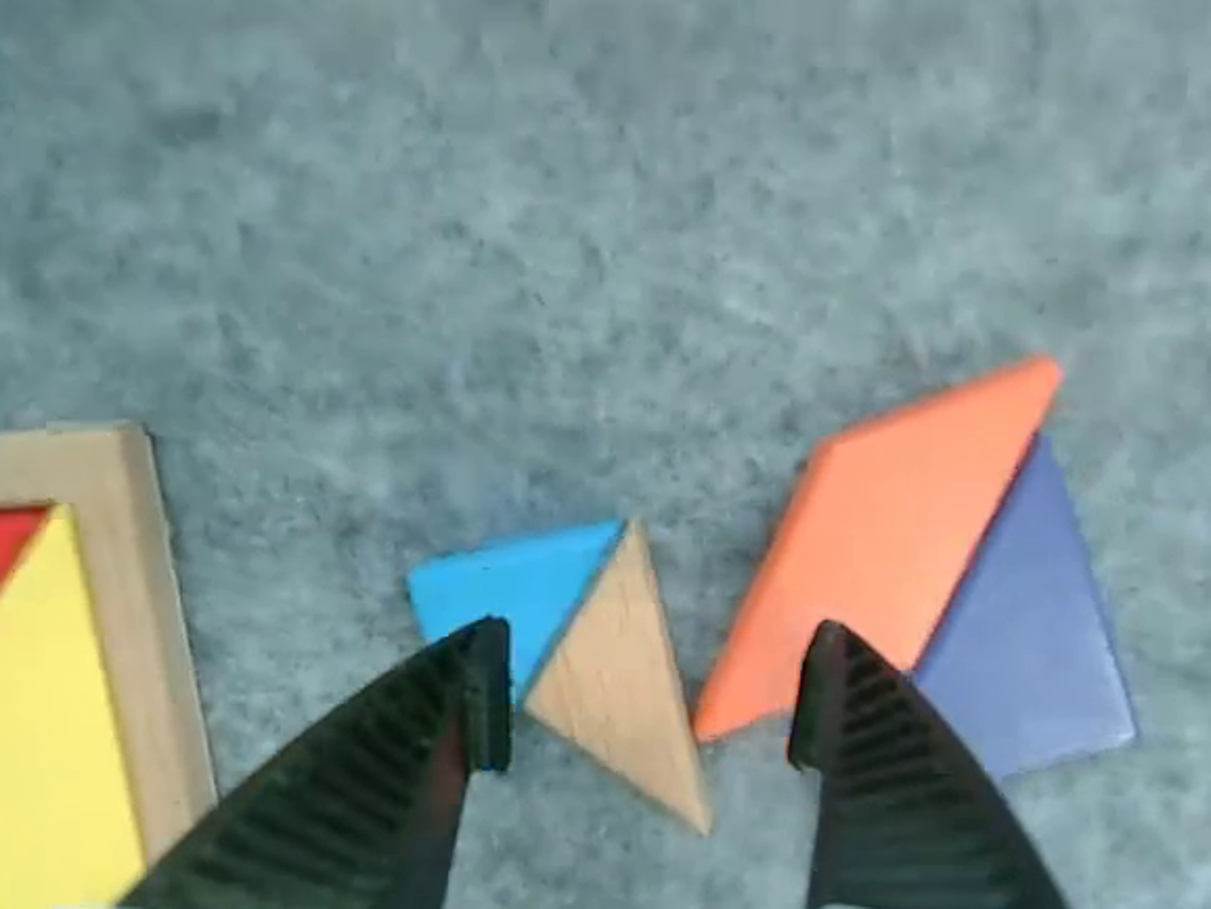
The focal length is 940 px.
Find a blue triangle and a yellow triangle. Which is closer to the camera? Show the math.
Blue triangle: pixel (1021, 673), depth ≈ 13.6 cm
Yellow triangle: pixel (1, 784), depth ≈ 15.7 cm
Depths: 13.6 < 15.7
Closer: blue triangle
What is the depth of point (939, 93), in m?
0.131
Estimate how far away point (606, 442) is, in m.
0.146
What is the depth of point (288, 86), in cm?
13.9
